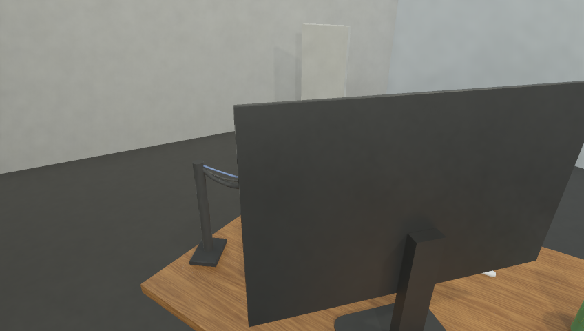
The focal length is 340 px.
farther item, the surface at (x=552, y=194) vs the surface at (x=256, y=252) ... the surface at (x=552, y=194)
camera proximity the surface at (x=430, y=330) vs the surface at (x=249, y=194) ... the surface at (x=249, y=194)
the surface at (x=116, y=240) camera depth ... 197.2 centimeters
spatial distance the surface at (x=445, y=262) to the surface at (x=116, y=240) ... 188.6 centimeters
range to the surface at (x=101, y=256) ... 185.0 centimeters
